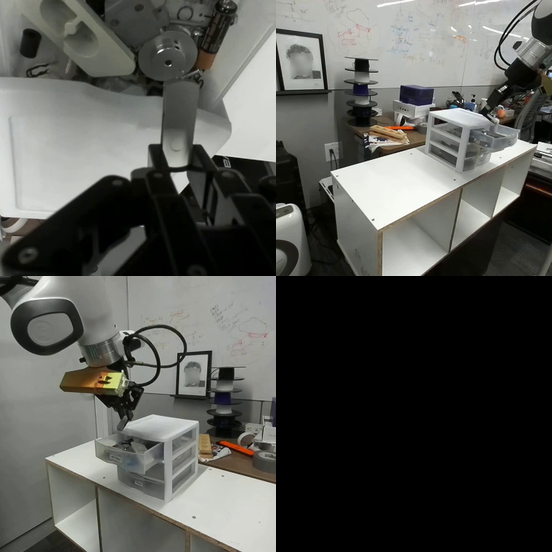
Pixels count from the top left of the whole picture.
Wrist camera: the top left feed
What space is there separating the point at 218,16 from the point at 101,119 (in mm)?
101

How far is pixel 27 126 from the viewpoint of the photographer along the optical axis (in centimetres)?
19.2

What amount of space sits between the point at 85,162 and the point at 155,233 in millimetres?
144

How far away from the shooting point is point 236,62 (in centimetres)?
18.6

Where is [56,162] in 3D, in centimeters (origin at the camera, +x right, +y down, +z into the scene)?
(-6.7, 2.0, 22.7)

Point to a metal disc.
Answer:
(163, 54)

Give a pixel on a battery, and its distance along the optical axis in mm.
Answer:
(217, 31), 188 mm

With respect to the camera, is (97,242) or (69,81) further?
(69,81)

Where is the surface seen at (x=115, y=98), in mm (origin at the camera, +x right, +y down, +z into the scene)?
(-15, -26, 185)

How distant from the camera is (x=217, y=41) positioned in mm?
193

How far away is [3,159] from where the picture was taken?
0.217m

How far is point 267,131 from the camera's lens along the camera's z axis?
493 mm

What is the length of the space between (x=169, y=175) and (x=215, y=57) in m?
0.119

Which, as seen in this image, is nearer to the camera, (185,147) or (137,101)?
(185,147)

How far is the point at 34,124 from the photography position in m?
0.191

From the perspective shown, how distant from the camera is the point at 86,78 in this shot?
208 millimetres

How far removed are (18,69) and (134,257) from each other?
16.8 cm

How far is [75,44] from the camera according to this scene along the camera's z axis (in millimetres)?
183

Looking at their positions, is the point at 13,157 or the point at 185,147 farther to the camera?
the point at 13,157
